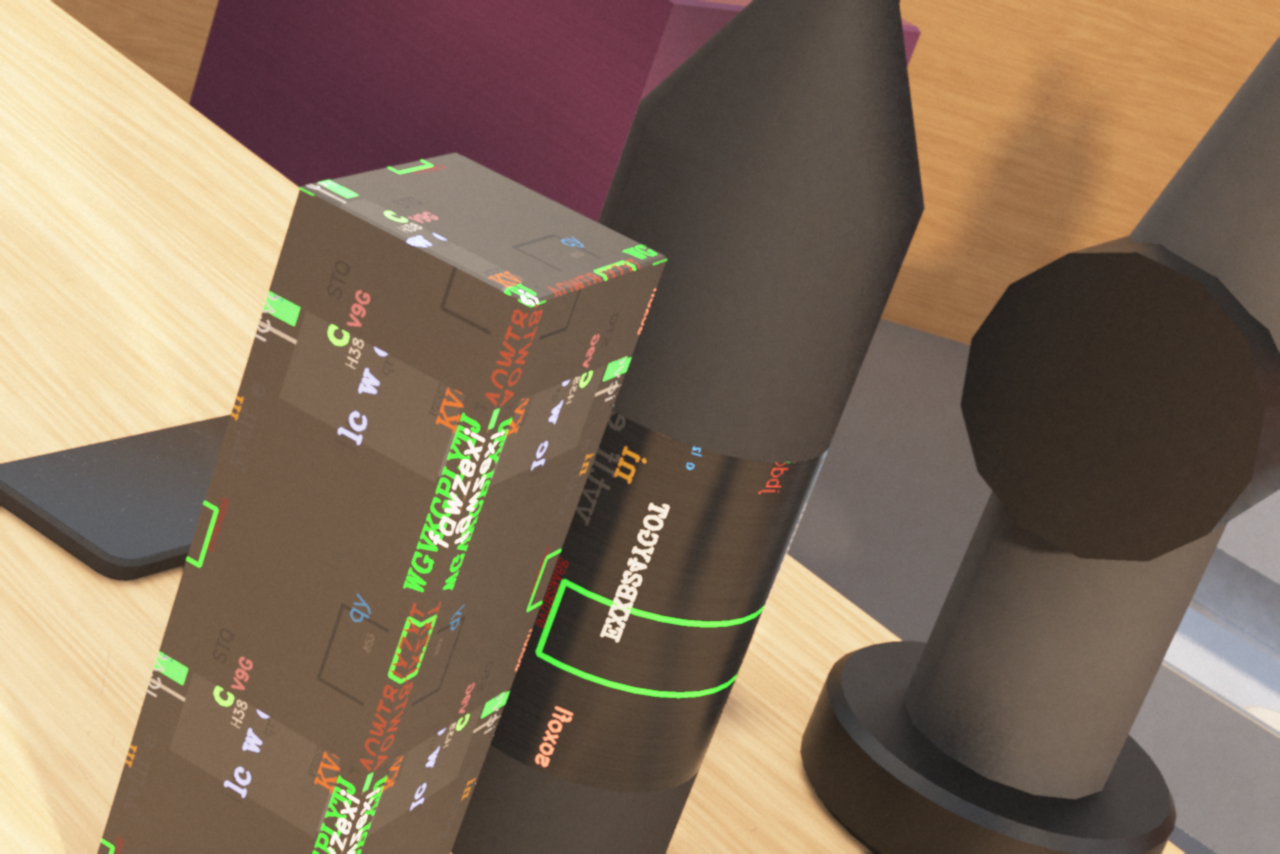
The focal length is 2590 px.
Looking through the camera, the surface at column 869, row 510 is about 3741 mm away.
The camera's distance to the surface at column 246, row 306 is greater than its distance to the surface at column 1169, row 429 by 328 mm.
Measured in 3D, the distance from the surface at column 975, row 794 to the surface at column 835, row 460 is 3015 mm.
The nearer to the camera, of the surface at column 975, row 794 and the surface at column 305, row 616, is the surface at column 305, row 616.
From where the picture was taken, the surface at column 164, row 379 is about 1042 mm away.
The segment joining the surface at column 246, row 306 and the surface at column 1169, row 429 has a length of 475 mm.
